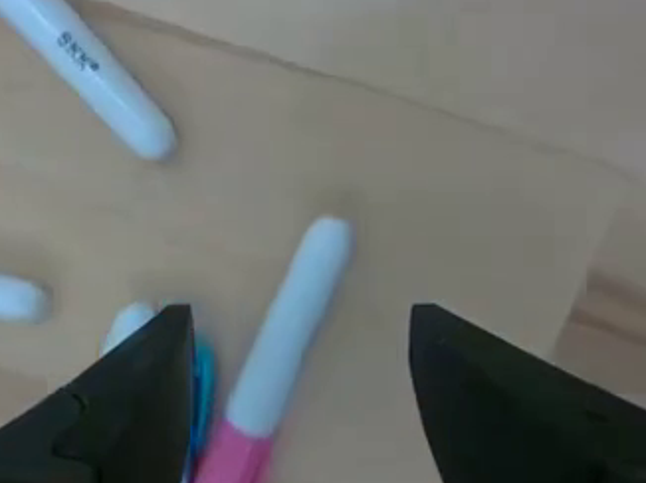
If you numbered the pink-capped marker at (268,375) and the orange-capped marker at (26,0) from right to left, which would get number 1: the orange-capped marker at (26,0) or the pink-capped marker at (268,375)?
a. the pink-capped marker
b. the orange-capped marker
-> a
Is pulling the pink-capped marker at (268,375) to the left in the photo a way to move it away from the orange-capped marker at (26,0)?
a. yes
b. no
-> b
